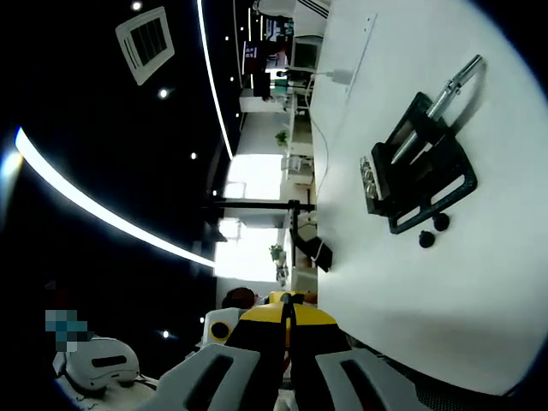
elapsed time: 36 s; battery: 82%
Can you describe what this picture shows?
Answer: A sideways wide-angle view of a white table with a black metal device and small dark pieces on it, with a gripper at the bottom edge and a room with bright windows and ceiling lights behind.
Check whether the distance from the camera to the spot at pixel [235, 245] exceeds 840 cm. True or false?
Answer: false
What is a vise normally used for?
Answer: Clamping things firmly in place
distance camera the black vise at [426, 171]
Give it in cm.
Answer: around 13.5 cm
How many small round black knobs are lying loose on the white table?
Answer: Two
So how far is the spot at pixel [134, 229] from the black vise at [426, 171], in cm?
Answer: around 207.0 cm
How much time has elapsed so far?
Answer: 36 seconds
